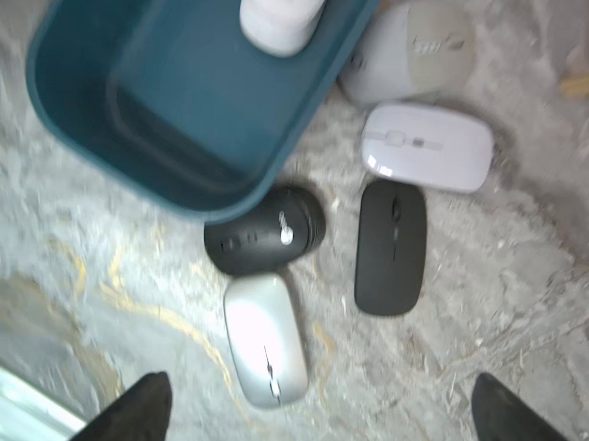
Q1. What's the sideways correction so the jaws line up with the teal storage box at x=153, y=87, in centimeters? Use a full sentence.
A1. Laterally, the teal storage box at x=153, y=87 lies away from the gripper tips by 13.6 centimeters left.

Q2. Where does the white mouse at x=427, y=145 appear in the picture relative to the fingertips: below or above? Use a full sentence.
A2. In the picture, the white mouse at x=427, y=145 is above the fingertips.

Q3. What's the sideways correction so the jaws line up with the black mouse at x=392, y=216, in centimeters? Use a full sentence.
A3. Laterally, the black mouse at x=392, y=216 lies away from the gripper tips by 5.6 centimeters right.

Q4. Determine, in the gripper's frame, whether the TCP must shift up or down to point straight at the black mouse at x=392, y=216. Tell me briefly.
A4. Shift down.

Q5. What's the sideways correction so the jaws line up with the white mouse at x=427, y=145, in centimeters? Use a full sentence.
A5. Laterally, the white mouse at x=427, y=145 lies away from the gripper tips by 8.3 centimeters right.

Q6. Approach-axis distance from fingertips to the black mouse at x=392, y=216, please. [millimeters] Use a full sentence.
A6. Moving straight along its axis, the tool tip reaches the level of the black mouse at x=392, y=216 after 171 millimeters.

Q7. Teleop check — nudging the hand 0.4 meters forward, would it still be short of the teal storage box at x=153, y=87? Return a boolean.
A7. false

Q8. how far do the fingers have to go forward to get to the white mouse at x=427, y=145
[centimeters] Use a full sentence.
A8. The forward distance from the fingertips along the gripper's axis to the white mouse at x=427, y=145 is 19.0 centimeters.

